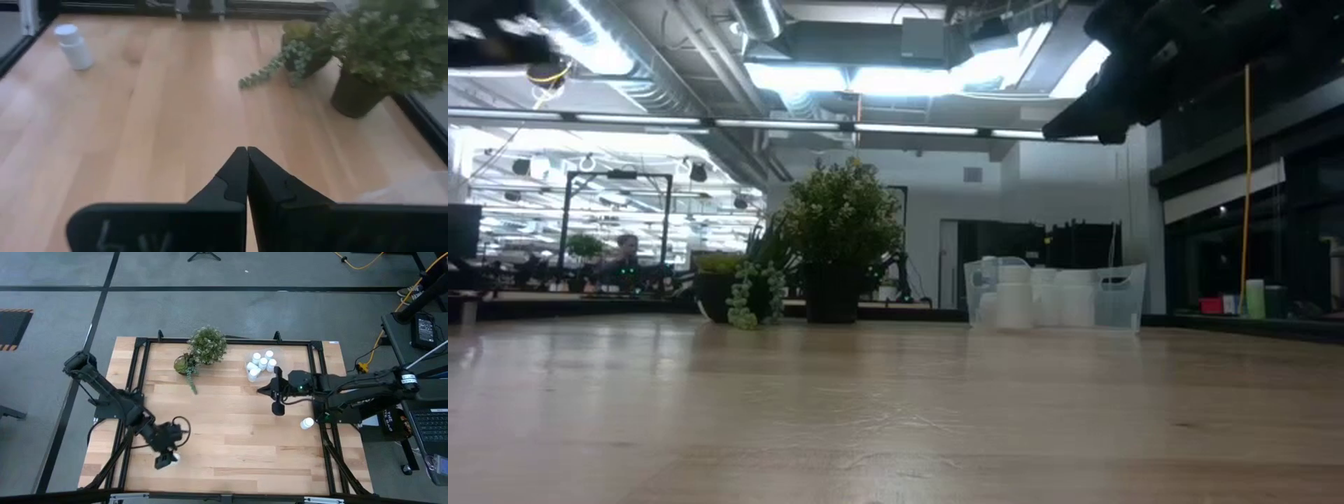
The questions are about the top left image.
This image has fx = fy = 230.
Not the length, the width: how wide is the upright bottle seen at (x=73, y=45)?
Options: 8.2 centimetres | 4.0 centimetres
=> 4.0 centimetres
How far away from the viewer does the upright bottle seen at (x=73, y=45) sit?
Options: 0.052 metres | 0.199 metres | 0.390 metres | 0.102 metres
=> 0.390 metres
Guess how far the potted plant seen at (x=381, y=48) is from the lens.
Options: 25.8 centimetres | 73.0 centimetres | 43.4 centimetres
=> 25.8 centimetres
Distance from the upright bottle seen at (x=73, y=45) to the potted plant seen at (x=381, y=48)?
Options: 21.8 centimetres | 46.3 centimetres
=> 46.3 centimetres
